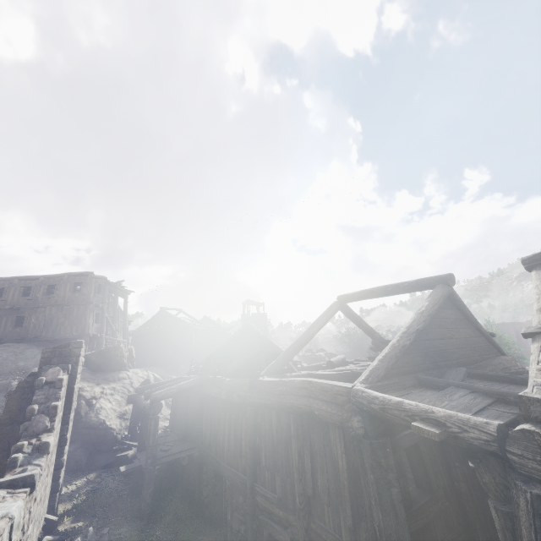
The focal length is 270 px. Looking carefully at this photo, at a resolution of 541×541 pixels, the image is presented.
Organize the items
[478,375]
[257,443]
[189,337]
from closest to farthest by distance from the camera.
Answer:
1. [478,375]
2. [257,443]
3. [189,337]

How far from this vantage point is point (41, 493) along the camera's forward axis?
298 inches

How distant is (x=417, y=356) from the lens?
7.14 m

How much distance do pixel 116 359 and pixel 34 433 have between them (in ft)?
41.5

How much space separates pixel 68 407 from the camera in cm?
1066

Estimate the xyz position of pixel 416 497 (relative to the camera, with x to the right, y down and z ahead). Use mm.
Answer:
(2929, 4559, 5434)

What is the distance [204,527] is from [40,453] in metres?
6.33

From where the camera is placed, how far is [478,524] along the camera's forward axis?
5.60m

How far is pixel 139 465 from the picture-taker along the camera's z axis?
11133mm

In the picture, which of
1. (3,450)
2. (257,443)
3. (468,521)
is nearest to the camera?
(468,521)

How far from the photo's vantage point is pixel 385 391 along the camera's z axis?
230 inches

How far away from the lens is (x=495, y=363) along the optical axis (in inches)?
366

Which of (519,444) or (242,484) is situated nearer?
(519,444)

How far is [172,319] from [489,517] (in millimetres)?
39126

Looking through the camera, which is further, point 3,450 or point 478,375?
point 3,450

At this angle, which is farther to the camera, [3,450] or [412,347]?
[3,450]

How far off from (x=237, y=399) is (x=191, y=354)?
98.8 feet

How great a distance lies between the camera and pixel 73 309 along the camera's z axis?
24219 mm

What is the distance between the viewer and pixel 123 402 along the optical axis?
61.3 ft

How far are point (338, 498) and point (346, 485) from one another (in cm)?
50

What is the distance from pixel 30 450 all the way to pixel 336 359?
12931mm

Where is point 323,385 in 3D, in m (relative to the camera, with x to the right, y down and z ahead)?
(1.26, 2.74, 6.43)

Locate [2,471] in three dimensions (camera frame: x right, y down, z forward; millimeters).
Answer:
(-9395, 7028, 9469)
